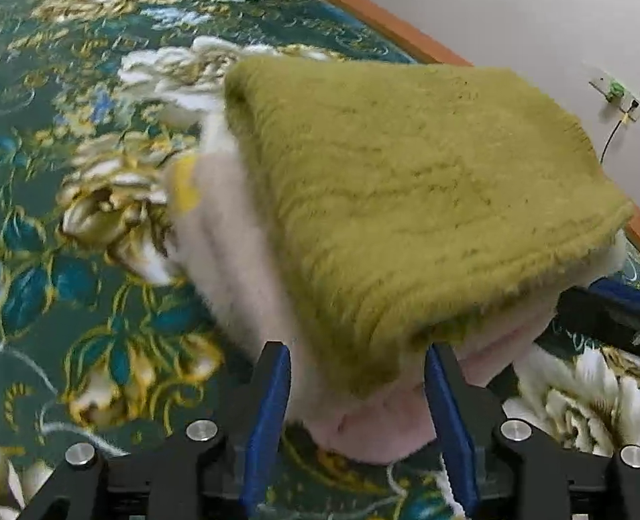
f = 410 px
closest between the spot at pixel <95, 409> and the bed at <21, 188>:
the spot at pixel <95, 409>
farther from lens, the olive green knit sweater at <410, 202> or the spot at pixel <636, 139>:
the spot at pixel <636, 139>
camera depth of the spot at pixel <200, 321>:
0.27 m
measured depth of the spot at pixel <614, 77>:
1.18 m
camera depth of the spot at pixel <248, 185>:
0.21 m
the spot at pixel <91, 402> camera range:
0.21 m
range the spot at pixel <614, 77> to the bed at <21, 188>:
1.79 m
